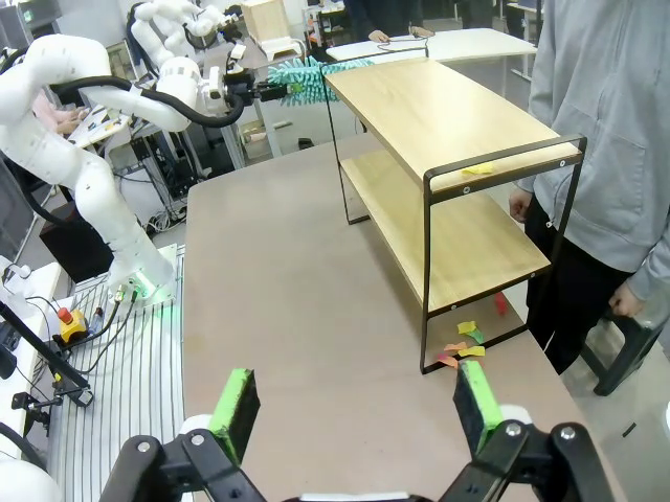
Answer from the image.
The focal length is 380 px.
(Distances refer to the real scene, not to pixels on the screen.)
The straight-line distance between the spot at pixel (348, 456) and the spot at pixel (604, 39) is 30.9 in.
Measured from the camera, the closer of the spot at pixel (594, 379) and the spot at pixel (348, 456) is the spot at pixel (348, 456).
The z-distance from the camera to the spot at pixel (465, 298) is 18.1 in.
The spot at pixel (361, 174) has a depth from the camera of 27.2 in.
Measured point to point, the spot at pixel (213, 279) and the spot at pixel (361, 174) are 15.3 in apart.
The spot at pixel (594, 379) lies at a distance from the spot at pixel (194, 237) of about 58.8 in.
